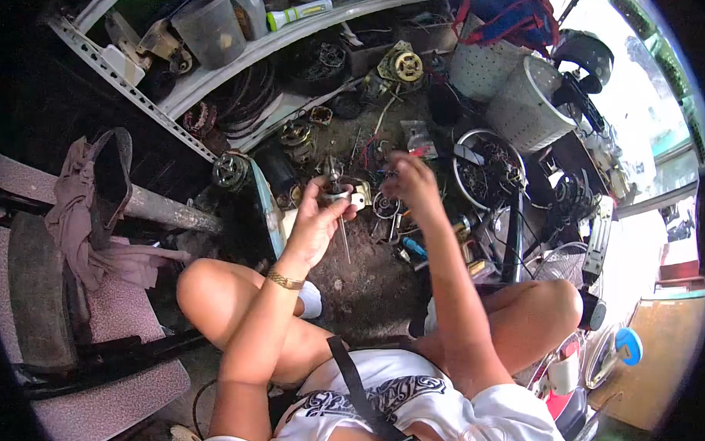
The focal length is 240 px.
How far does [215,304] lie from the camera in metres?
0.307

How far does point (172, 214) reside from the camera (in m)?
0.432

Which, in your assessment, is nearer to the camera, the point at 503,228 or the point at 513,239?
the point at 513,239

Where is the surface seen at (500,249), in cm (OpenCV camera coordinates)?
(51.4, 9.8, 71.4)

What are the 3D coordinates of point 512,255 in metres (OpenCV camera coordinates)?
(0.451, 0.097, 0.561)

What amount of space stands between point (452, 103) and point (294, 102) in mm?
618

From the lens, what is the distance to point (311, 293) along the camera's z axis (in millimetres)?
657

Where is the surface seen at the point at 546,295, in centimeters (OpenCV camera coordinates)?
(33.8, 12.9, 29.8)

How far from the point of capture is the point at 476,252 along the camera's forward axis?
2.435 feet

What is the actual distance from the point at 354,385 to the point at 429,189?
0.314 m

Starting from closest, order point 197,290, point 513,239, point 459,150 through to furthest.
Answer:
1. point 197,290
2. point 513,239
3. point 459,150

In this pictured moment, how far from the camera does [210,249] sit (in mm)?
754

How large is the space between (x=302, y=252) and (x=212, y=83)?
48.0 centimetres

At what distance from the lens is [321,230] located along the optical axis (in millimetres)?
331

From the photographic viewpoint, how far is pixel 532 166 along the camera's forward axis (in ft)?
2.358

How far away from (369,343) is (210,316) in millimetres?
557

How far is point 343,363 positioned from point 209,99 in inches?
29.41

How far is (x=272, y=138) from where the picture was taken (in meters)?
0.788

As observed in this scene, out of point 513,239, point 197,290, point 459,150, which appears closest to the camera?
point 197,290

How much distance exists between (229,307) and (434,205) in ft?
1.184

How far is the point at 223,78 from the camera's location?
0.445 m

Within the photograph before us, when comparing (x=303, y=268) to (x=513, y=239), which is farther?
(x=513, y=239)
